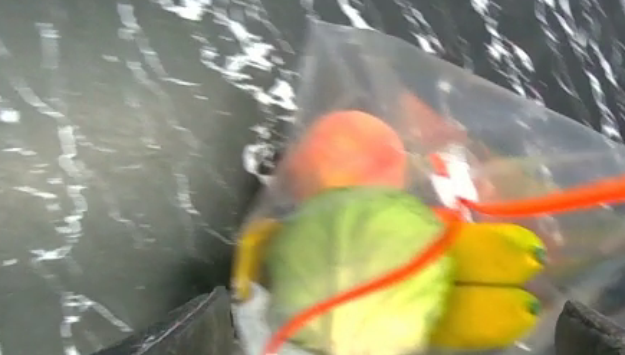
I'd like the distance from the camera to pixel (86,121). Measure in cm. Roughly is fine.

39 cm

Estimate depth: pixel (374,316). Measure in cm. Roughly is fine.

28 cm

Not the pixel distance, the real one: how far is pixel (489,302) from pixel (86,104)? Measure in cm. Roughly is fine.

27 cm

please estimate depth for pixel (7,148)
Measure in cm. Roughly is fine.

37 cm

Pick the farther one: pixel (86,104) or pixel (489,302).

pixel (86,104)

